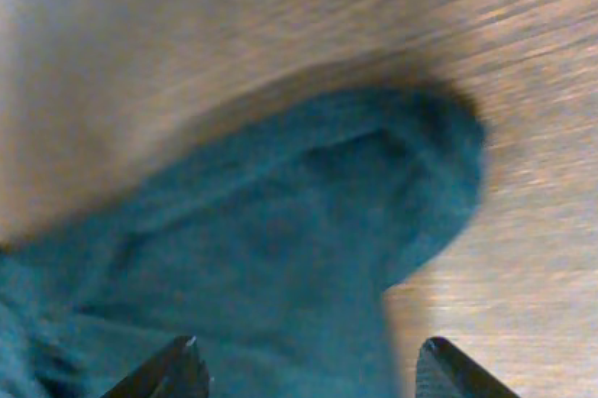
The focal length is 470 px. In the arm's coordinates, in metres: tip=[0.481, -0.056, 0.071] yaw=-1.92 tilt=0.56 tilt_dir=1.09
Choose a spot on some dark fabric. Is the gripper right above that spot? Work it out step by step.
Dark fabric: pixel (249, 255)
Where the gripper would land: (434, 224)
Offset right in the picture ≈ -0.083 m
Offset up in the picture ≈ -0.036 m
Picture right, in the arm's axes = (cos(yaw), sin(yaw)) = (cos(-1.92), sin(-1.92)) = (-0.342, -0.940)
Picture up, in the arm's axes = (-sin(yaw), cos(yaw)) = (0.940, -0.342)
Move = offset right · picture right + offset up · picture up = -0.083 · (-0.342, -0.940) + (-0.036) · (0.940, -0.342) = (-0.005, 0.090) m
New position = tip + move = (0.481, -0.056) + (-0.005, 0.090) = (0.476, 0.034) m
Distance to move = √((-0.005)² + 0.090²) = 0.090 m
Lined up (within 0.02 m)? 0.090 ≥ 0.02, so no
